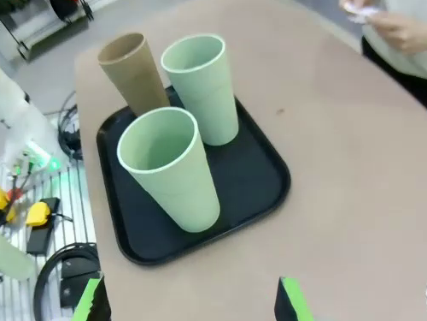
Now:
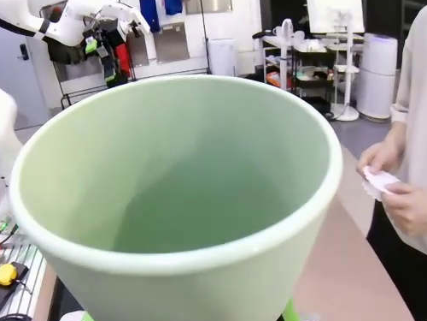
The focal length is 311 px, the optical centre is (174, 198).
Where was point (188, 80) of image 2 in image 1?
moved
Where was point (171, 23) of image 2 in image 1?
out of view
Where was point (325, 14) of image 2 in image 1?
out of view
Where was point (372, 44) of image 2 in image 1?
out of view
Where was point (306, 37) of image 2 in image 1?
out of view
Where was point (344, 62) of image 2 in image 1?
out of view
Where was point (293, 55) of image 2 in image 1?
out of view
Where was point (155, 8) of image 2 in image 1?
out of view
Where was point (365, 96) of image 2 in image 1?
out of view
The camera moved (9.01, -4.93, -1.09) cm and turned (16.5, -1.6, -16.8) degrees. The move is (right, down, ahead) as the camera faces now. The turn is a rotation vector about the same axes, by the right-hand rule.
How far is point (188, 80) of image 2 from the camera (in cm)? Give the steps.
Same point in image 1: it moved, so can't triangulate
Depth by eye ≈ 11.0 cm
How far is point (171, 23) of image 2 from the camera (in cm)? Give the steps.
Same point in image 1: out of view, so can't triangulate
Depth by eye ≈ 314.8 cm
